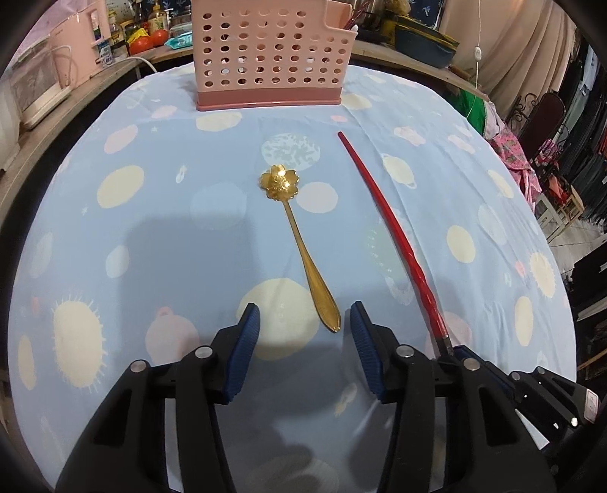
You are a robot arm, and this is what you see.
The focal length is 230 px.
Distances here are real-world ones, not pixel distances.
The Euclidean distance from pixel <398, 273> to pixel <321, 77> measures 24.1 cm.
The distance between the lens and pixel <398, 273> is 14.6 cm.
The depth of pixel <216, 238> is 14.3 cm.
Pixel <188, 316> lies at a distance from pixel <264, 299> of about 4.6 cm.
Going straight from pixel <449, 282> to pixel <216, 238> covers 16.7 cm.
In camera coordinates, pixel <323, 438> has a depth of 9.2 cm.
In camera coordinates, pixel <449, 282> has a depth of 14.7 cm.
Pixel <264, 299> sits 12.8 cm from the camera.
